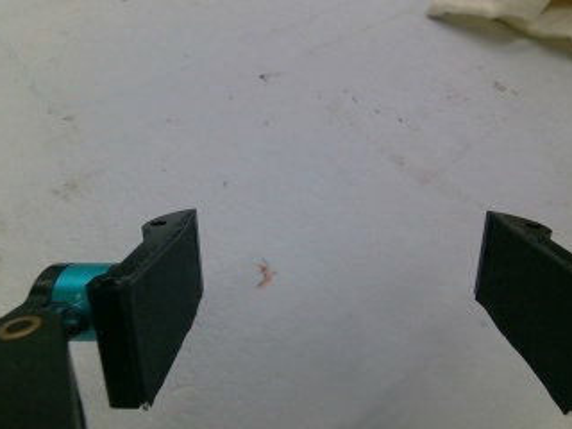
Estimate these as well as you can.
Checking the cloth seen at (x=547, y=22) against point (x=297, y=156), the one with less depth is point (x=297, y=156).
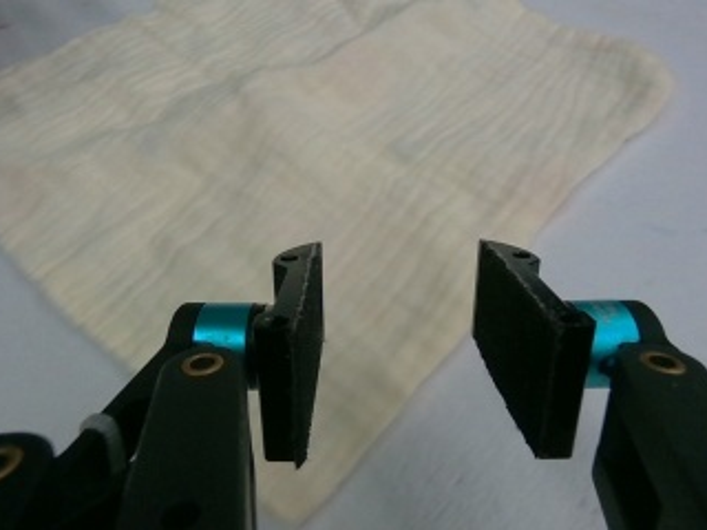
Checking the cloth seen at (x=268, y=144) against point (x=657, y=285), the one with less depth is point (x=657, y=285).
